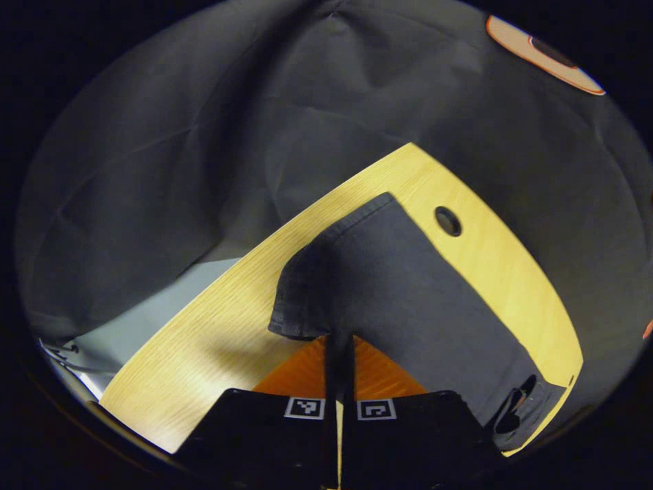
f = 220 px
**Question:** Tell me how far into the scene the spot at pixel (438,138) sits, measured from the camera.
**Answer:** The camera sees the spot at pixel (438,138) at a depth of 42.6cm.

**Question:** Tell me how far into the scene the spot at pixel (258,153) sits, measured from the camera.
**Answer:** The camera sees the spot at pixel (258,153) at a depth of 54.7cm.

**Question:** Tell me how far into the scene the spot at pixel (168,224) sits, measured from the camera.
**Answer:** The camera sees the spot at pixel (168,224) at a depth of 49.8cm.

**Question:** Tell me how far into the scene the spot at pixel (485,107) sits, measured from the camera.
**Answer:** The camera sees the spot at pixel (485,107) at a depth of 28.7cm.

